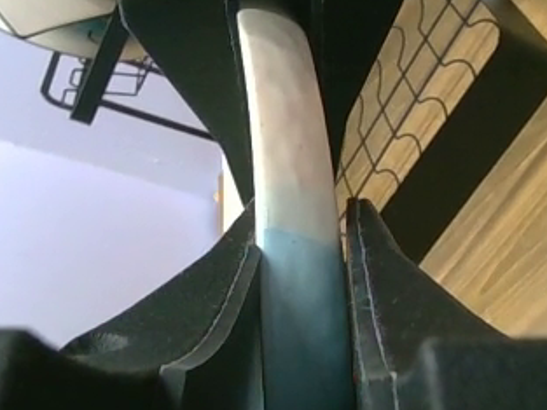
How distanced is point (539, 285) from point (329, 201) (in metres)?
0.307

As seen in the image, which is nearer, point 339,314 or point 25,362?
point 25,362

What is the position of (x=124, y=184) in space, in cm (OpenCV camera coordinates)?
(-21.6, -3.3, 103.5)

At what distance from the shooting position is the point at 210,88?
15.9cm

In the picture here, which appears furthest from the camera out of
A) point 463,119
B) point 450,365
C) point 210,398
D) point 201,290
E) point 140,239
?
point 140,239

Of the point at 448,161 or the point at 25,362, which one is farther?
the point at 448,161

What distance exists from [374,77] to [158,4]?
0.482 metres

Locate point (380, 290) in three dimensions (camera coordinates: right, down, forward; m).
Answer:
(0.015, 0.011, 0.093)

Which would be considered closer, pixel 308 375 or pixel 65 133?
pixel 308 375

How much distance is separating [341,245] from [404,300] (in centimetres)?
2.9

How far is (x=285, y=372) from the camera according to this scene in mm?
104

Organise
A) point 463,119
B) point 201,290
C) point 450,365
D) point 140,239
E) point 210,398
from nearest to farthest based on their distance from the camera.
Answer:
point 450,365, point 210,398, point 201,290, point 463,119, point 140,239

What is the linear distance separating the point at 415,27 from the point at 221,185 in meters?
0.548

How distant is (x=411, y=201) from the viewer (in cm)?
42.3

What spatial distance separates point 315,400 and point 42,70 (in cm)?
89.3

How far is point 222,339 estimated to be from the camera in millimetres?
79

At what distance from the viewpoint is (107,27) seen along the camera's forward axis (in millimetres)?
537

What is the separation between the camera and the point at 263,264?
10.9 cm

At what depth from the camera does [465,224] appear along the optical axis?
456 mm

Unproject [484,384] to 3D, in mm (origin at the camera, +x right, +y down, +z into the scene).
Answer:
(10, 8, 32)

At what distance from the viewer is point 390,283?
9.5cm

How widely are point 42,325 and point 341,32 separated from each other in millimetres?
743

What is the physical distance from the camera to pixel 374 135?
0.576m
